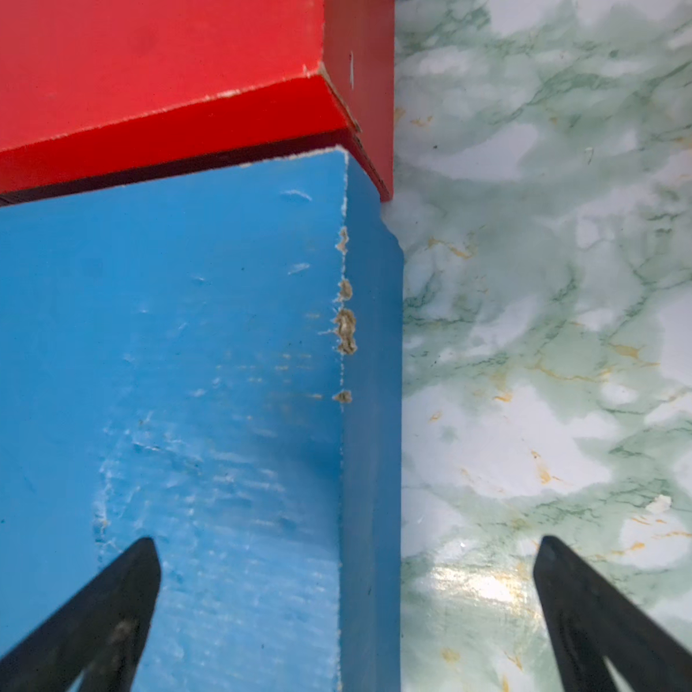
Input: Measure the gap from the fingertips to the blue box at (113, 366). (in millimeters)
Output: 111 millimeters
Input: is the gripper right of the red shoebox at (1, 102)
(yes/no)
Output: yes
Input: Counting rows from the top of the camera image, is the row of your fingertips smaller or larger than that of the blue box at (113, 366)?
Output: larger
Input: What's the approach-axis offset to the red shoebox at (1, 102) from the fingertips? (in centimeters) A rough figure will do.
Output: 14 centimeters
